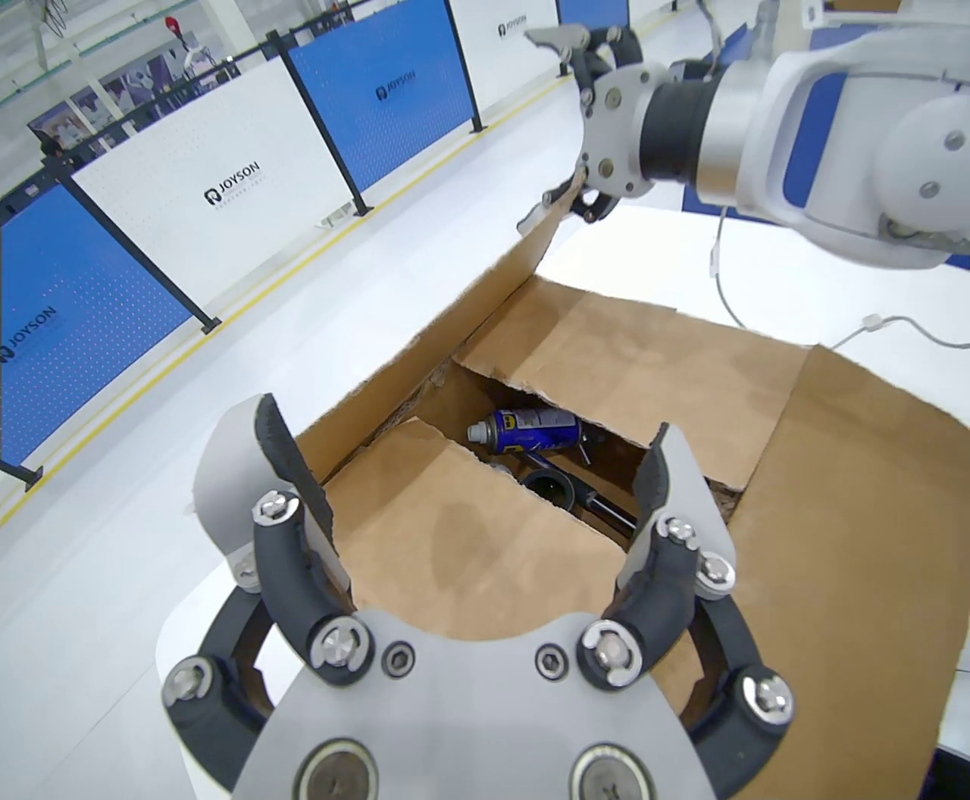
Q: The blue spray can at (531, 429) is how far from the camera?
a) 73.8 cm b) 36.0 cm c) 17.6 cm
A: b) 36.0 cm
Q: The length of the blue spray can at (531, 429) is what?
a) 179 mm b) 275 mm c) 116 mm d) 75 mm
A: c) 116 mm
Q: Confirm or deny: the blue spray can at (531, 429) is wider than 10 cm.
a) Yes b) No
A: b) No
